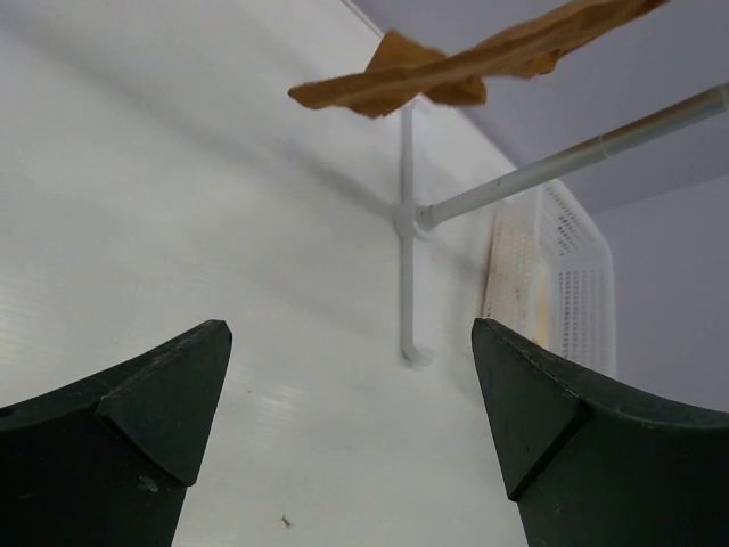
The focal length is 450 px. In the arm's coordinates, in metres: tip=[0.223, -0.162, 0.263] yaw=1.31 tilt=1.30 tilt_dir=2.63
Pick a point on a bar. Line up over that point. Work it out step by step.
Bar: at (710, 103)
Where the gripper would land: (129, 382)
Error right in the image: about 0.283 m
Error up in the image: about 0.197 m
Image right, in the arm's axes = (cos(yaw), sin(yaw)) = (cos(1.31), sin(1.31)) = (0.258, 0.966)
Image up, in the arm's axes = (-sin(yaw), cos(yaw)) = (-0.966, 0.258)
Move = error right * image right + error up * image up = 0.283 * (0.258, 0.966) + 0.197 * (-0.966, 0.258) = (-0.117, 0.324) m
Target = tip + move = (0.223, -0.162) + (-0.117, 0.324) = (0.106, 0.162) m
Distance to move = sqrt((-0.117)^2 + 0.324^2) = 0.344 m
Already lined up (within 0.02 m)? 0.344 >= 0.02, so no
